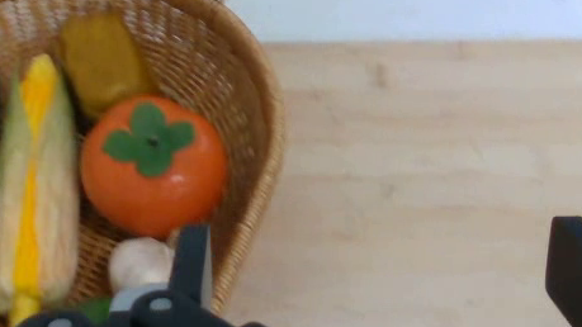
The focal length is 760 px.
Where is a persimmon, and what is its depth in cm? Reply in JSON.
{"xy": [154, 162], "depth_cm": 45.5}
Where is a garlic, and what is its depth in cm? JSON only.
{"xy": [140, 260], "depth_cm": 44.7}
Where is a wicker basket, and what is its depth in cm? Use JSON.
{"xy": [6, 17], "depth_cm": 55.4}
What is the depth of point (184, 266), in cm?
15.7
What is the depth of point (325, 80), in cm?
58.2
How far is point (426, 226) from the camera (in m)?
0.516
